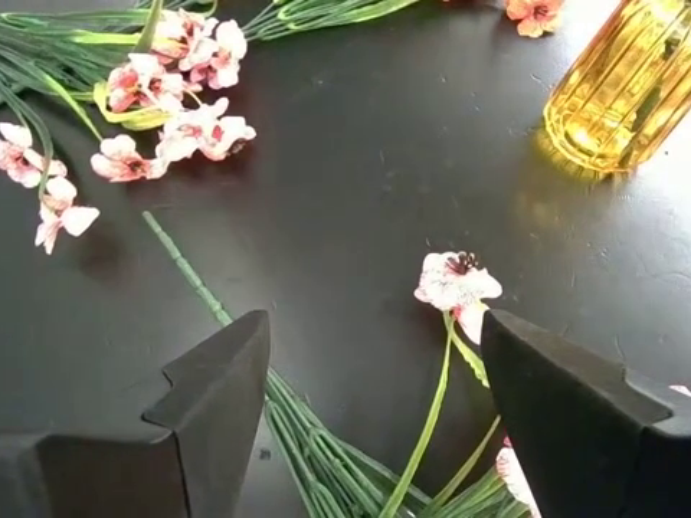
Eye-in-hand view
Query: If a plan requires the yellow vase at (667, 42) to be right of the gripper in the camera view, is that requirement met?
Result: yes
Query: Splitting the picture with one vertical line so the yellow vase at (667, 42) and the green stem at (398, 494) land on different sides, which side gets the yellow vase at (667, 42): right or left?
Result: right
